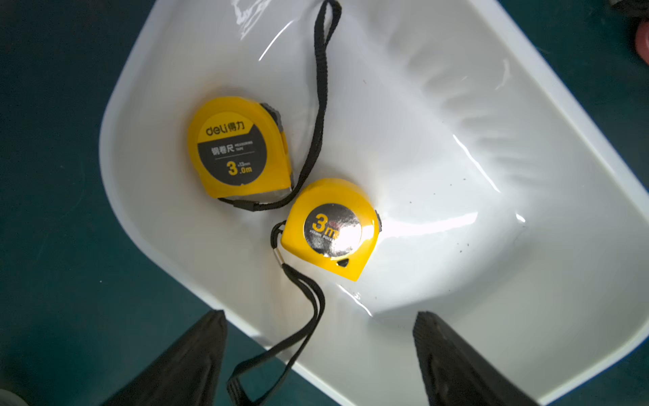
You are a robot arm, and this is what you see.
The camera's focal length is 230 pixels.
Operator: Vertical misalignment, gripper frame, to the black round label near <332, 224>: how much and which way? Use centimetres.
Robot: up: 1.1 centimeters
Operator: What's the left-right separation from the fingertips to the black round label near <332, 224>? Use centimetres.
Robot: right: 0.7 centimeters
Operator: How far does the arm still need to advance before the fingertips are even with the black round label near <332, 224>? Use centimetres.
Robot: 5.4 centimeters
